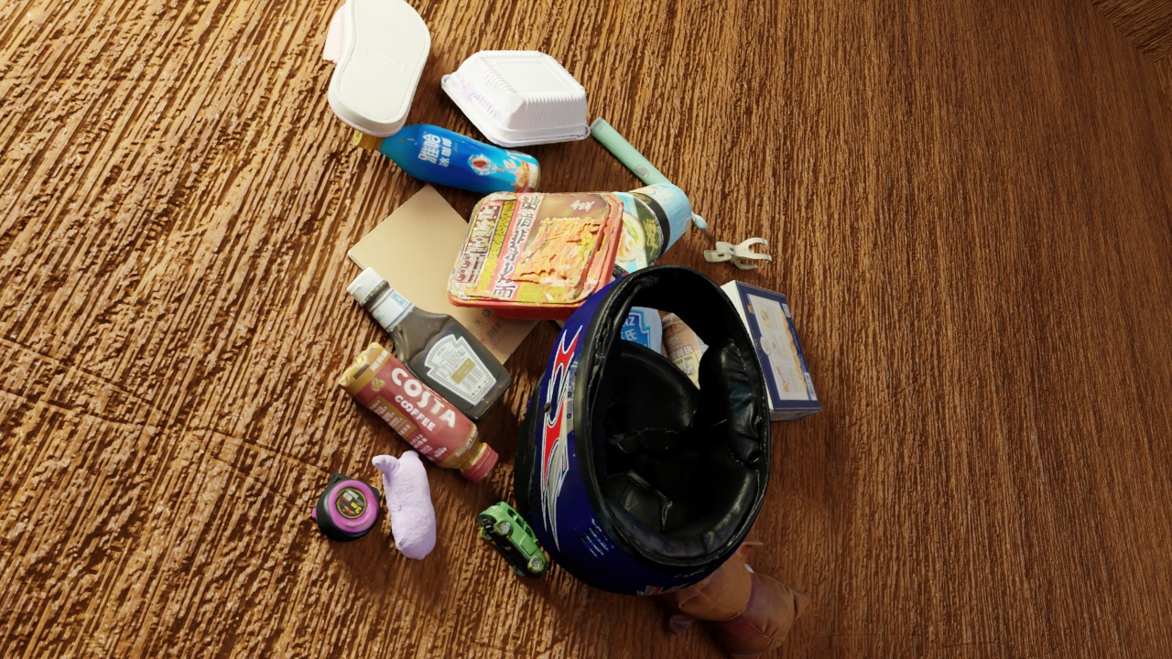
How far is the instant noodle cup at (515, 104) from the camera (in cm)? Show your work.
Edges: (442, 88), (584, 88)
True span ≈ 17.9 cm
Span in the image = 584 - 442 = 142 px
Focal length ≈ 840 px
Depth = focal length · true span / span in the image = 840 · 17.9 / 142 = 105.9 cm
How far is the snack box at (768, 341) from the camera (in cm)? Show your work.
Edges: (746, 283), (798, 419)
True span ≈ 19.9 cm
Span in the image = √((798 - 746)² + (419 - 283)²) = 146 px
Depth = focal length · true span / span in the image = 840 · 19.9 / 146 = 114.5 cm
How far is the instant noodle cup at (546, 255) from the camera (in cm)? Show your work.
Edges: (457, 255), (616, 255)
True span ≈ 18.0 cm
Span in the image = 616 - 457 = 159 px
Depth = focal length · true span / span in the image = 840 · 18.0 / 159 = 95.1 cm
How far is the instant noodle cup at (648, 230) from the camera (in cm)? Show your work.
Edges: (648, 185), (648, 266)
True span ≈ 10.7 cm
Span in the image = 266 - 185 = 81 px
Depth = focal length · true span / span in the image = 840 · 10.7 / 81 = 111.0 cm
